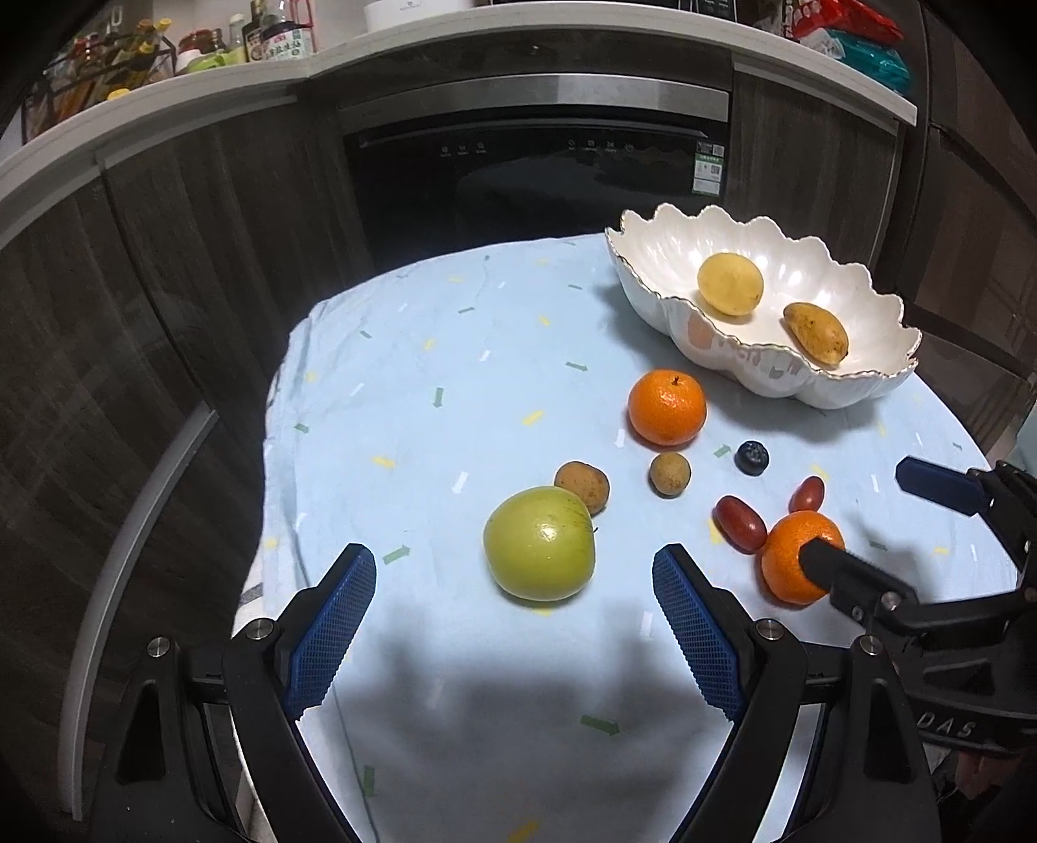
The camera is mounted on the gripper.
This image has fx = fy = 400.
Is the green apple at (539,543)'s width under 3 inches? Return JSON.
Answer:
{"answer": true}
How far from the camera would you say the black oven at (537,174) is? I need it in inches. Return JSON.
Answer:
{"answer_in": 19.4}
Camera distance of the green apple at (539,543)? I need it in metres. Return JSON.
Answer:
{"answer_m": 0.143}
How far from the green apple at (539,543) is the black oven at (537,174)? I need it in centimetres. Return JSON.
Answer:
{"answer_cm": 55.5}
